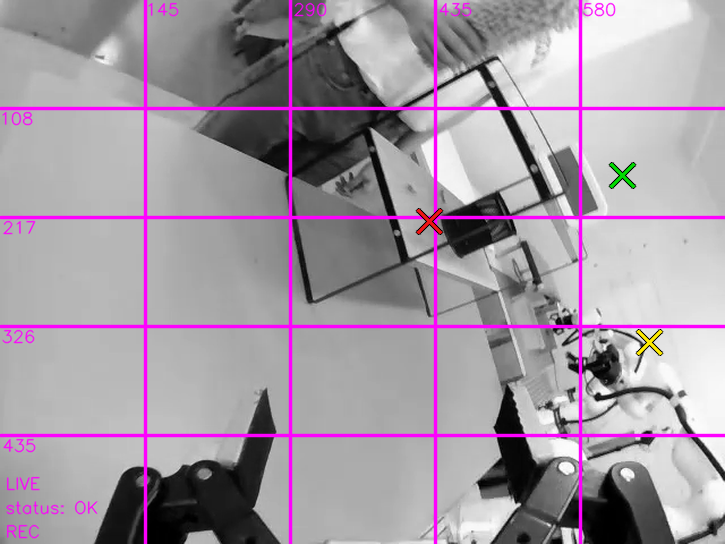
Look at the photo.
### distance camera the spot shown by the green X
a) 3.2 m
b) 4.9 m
a) 3.2 m

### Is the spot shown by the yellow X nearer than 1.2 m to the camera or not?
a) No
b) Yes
a) No

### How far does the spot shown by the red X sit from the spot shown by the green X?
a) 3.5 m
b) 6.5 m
a) 3.5 m

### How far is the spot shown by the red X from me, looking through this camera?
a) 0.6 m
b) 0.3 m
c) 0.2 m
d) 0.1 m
a) 0.6 m

